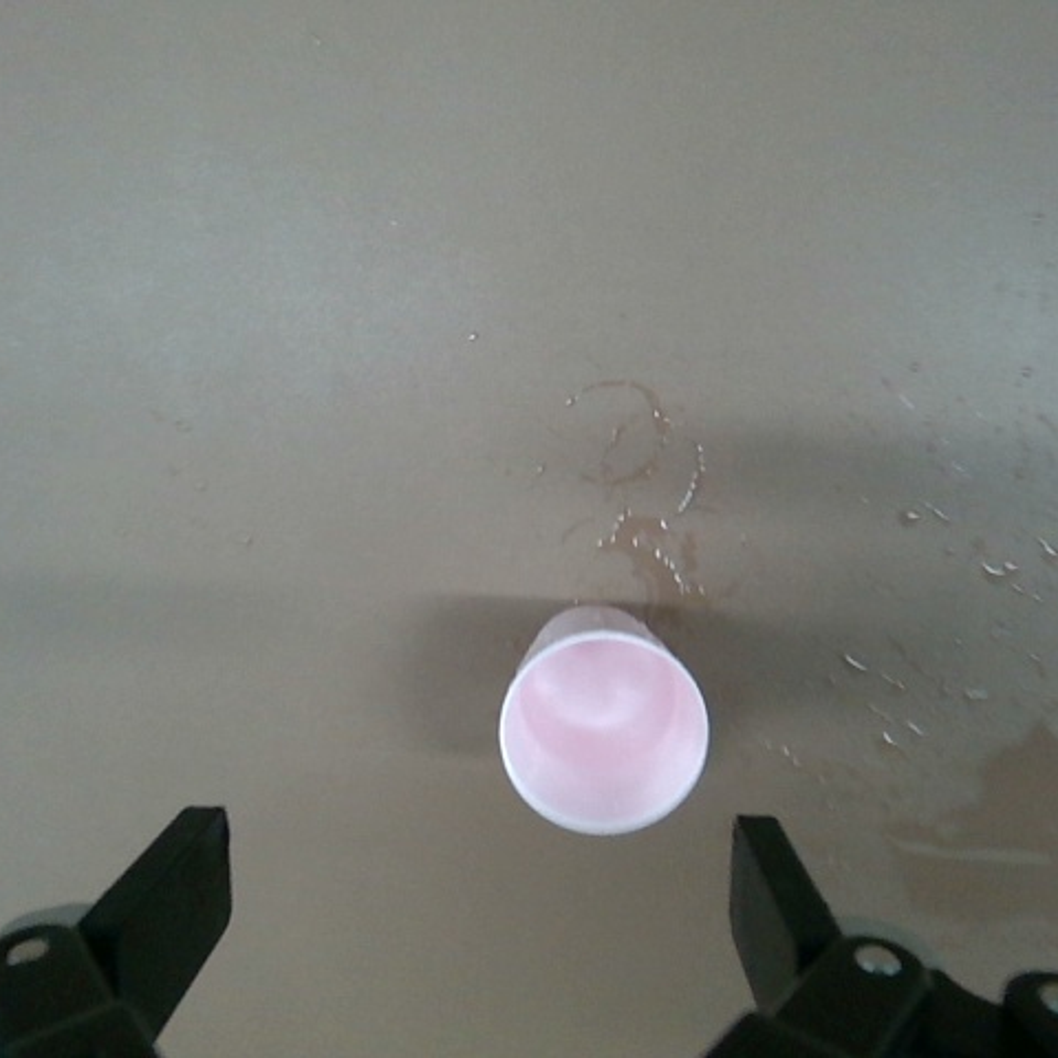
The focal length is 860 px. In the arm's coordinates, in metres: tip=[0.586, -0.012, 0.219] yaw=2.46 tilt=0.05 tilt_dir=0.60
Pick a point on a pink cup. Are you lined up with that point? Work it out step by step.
Pink cup: at (605, 728)
Going straight down, the gripper lands at: (521, 605)
Gap right in the image ≈ 0.036 m
Gap up in the image ≈ -0.054 m
Image right, in the arm's axes = (cos(yaw), sin(yaw)) = (cos(2.46), sin(2.46)) = (-0.777, 0.630)
Image up, in the arm's axes = (-sin(yaw), cos(yaw)) = (-0.630, -0.777)
Move = gap right · image right + gap up · image up = 0.036 · (-0.777, 0.630) + (-0.054) · (-0.630, -0.777) = (0.006, 0.065) m
New position = tip + move = (0.586, -0.012) + (0.006, 0.065) = (0.592, 0.053) m
Distance to move = √(0.006² + 0.065²) = 0.065 m
Lined up (within 0.02 m)? 0.065 ≥ 0.02, so no
